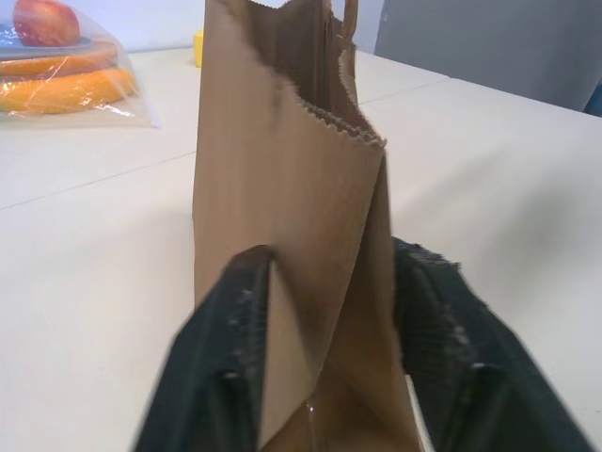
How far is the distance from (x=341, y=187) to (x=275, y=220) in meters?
0.033

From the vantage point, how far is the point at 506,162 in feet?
1.303

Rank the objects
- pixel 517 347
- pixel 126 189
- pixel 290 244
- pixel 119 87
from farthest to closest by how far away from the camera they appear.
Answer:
pixel 119 87 → pixel 126 189 → pixel 290 244 → pixel 517 347

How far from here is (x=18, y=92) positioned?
1.221ft

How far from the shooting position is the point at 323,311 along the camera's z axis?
0.083 meters

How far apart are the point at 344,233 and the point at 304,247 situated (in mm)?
13

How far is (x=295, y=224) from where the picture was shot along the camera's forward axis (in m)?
0.085

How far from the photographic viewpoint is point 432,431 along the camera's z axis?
7.1 centimetres

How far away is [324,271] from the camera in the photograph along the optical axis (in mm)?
80

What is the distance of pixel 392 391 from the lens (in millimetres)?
83

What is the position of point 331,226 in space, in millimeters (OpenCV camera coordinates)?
(6, 0, 74)

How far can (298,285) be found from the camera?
3.50 inches

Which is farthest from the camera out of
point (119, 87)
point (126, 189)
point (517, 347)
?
point (119, 87)

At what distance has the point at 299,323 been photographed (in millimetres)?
92

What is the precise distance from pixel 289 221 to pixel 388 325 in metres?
0.032

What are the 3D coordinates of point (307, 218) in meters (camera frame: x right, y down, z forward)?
(0.001, -0.002, 0.080)

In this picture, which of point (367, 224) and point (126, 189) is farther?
point (126, 189)

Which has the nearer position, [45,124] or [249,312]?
[249,312]

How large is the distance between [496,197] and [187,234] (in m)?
0.269

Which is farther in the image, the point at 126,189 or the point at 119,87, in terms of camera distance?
the point at 119,87

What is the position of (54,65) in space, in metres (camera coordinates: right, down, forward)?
(-0.258, -0.169, 0.383)

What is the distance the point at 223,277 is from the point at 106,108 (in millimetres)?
412
